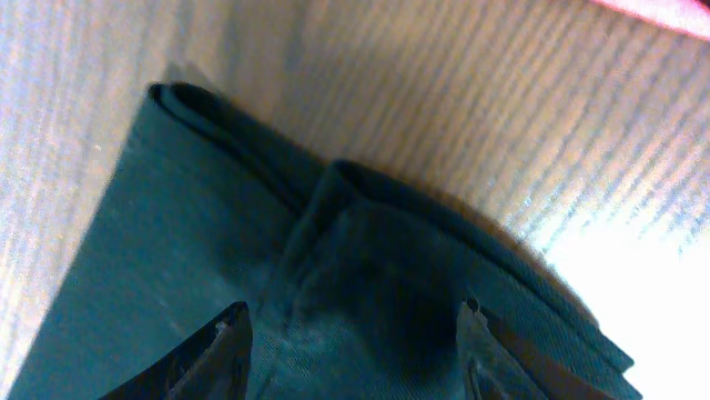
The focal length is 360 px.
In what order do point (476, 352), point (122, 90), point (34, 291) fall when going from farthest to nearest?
point (34, 291) > point (122, 90) > point (476, 352)

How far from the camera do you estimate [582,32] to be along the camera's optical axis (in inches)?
3.64

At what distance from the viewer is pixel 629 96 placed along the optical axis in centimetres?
9.2

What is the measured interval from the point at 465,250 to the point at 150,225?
117 millimetres

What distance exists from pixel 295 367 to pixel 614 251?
4.29 inches

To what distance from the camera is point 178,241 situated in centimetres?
13.7

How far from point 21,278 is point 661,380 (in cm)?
25.3

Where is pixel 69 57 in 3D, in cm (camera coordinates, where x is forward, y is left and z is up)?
(14.1, 11.2, 5.6)

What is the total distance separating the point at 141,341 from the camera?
0.493ft

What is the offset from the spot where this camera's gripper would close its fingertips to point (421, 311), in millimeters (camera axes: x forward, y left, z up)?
(21, -22, -1)

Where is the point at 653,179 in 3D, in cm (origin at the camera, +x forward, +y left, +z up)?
(9.3, -7.9, 0.5)

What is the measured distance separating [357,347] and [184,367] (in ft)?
0.230

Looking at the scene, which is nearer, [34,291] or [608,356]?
[608,356]

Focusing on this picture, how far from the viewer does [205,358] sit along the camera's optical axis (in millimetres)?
67

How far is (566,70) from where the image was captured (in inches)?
3.73

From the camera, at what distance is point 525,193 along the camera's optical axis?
0.335ft

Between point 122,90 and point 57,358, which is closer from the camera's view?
point 122,90

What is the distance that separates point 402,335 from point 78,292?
14.3 centimetres

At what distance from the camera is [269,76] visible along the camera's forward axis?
0.118 metres

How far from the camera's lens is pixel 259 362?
136 millimetres

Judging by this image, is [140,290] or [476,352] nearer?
[476,352]

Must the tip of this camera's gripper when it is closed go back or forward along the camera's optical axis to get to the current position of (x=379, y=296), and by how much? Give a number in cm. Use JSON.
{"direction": "forward", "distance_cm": 2.3}

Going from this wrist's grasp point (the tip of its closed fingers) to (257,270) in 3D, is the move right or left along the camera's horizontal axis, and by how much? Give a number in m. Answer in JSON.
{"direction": "left", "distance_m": 0.033}

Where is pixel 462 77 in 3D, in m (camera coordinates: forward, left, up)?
(0.102, -0.031, 0.034)

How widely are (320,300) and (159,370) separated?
2.60 inches

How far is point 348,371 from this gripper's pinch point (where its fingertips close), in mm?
39

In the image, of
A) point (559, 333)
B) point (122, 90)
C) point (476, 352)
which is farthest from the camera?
point (122, 90)
